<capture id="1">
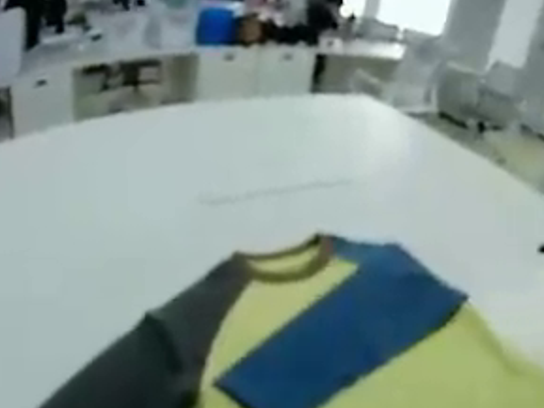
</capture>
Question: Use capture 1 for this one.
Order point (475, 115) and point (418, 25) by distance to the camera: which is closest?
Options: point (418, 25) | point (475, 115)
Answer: point (475, 115)

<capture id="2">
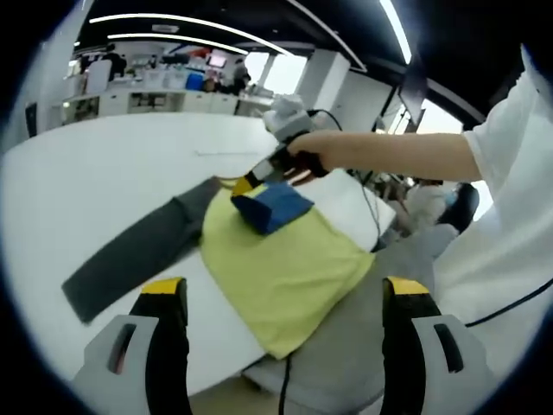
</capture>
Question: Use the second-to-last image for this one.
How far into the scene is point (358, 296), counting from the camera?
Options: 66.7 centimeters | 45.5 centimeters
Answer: 45.5 centimeters

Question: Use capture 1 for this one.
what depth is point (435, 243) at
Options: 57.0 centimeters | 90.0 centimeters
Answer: 57.0 centimeters

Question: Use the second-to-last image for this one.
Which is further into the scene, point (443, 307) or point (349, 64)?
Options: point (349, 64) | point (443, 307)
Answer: point (349, 64)

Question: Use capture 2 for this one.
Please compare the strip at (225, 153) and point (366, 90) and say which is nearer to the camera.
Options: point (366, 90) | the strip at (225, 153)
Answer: the strip at (225, 153)

